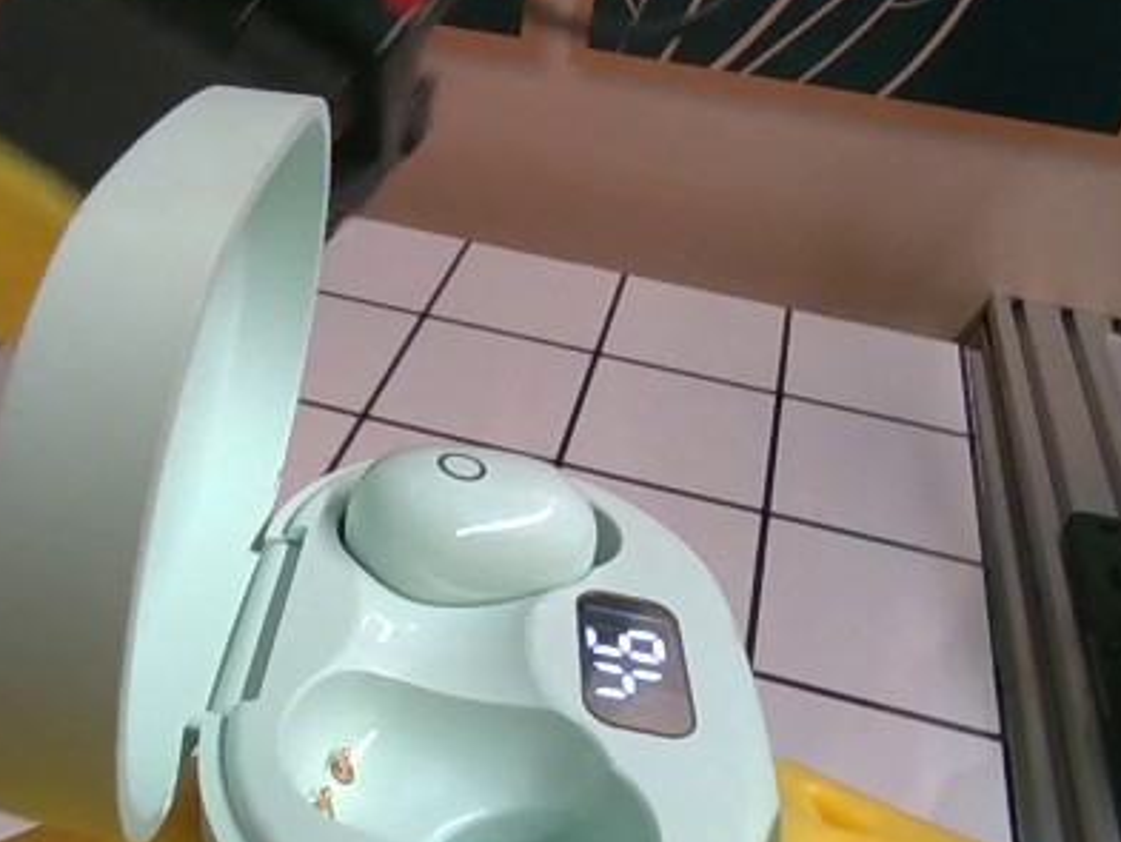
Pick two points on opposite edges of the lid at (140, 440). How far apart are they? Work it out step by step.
True size ≈ 4.7 cm
Opposite edges: (43, 819), (230, 92)
Apparent size = √((230 - 43)² + (819 - 92)²) = 751 px
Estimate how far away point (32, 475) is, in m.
0.055
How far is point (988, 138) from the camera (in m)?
0.654
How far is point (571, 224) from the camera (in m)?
0.756
